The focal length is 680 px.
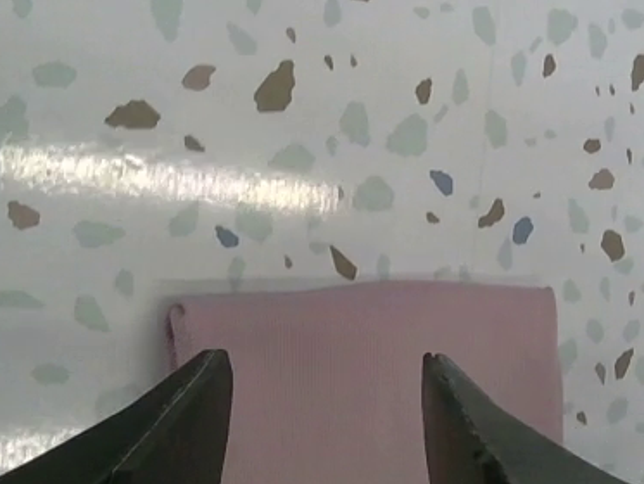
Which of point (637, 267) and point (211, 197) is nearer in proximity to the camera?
point (211, 197)

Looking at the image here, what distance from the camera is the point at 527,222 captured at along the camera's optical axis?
342 millimetres

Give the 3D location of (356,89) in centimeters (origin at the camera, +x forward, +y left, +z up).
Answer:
(29.2, -1.5, 6.6)

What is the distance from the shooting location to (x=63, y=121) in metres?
0.240

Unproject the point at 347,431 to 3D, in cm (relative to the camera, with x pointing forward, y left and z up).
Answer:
(29.8, -1.2, -8.4)

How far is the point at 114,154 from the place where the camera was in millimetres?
248

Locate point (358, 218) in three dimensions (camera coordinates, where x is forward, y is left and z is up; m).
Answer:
(0.296, -0.016, 0.010)

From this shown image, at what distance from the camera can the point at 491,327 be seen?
32.8cm

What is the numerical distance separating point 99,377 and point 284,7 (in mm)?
161

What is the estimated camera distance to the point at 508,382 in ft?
1.098

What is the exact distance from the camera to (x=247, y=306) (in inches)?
10.66

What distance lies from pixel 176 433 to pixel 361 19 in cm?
23.1

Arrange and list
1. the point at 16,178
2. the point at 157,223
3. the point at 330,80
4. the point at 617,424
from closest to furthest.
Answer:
the point at 16,178
the point at 157,223
the point at 330,80
the point at 617,424

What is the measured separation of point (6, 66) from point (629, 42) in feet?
1.044

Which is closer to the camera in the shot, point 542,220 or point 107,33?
point 107,33

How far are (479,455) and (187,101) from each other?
0.666ft

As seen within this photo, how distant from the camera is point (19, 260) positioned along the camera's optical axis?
23.5cm

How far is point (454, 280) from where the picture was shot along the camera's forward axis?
12.67 inches

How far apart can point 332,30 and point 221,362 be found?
0.615 feet

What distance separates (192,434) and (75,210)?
15.3cm

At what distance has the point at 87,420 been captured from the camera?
0.811 ft

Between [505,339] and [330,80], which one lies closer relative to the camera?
[330,80]

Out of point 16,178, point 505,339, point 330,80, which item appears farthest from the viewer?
point 505,339
